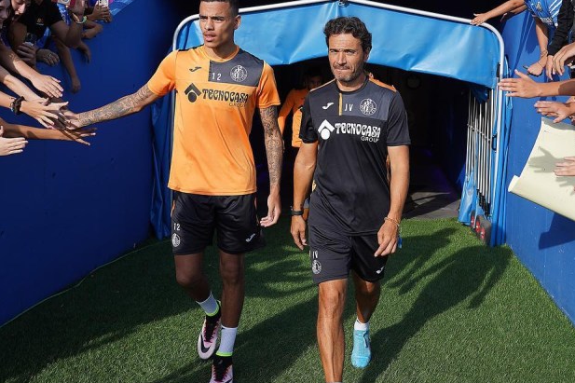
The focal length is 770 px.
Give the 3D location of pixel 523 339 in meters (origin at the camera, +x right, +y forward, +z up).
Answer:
(1.67, 5.47, -1.05)

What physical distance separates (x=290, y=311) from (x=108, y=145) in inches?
107

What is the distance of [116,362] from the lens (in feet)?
16.6

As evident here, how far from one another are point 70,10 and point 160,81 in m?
2.44

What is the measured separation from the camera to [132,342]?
5.39 metres

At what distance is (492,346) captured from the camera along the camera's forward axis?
5356mm

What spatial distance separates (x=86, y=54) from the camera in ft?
22.7

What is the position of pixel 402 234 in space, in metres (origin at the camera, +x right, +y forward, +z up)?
(1.23, 8.28, -0.46)

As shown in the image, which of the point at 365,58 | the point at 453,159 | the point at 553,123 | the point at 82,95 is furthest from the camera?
the point at 453,159

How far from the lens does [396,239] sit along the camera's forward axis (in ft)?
14.1

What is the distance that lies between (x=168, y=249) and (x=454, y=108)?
5.90 m

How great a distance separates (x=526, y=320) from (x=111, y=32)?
4.69 m

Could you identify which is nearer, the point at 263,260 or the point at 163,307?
the point at 163,307

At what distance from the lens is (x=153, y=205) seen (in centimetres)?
857

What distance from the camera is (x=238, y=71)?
4563mm

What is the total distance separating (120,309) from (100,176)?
1775 mm

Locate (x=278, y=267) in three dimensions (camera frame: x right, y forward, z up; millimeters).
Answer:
(-85, 7086, -698)

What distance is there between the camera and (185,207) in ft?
15.3

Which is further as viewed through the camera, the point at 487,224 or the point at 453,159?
the point at 453,159

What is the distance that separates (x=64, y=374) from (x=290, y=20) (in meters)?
4.70

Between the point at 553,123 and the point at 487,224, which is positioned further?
the point at 487,224

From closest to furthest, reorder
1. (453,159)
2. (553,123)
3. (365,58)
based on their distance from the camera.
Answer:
1. (365,58)
2. (553,123)
3. (453,159)

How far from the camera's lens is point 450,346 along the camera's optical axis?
17.6 feet
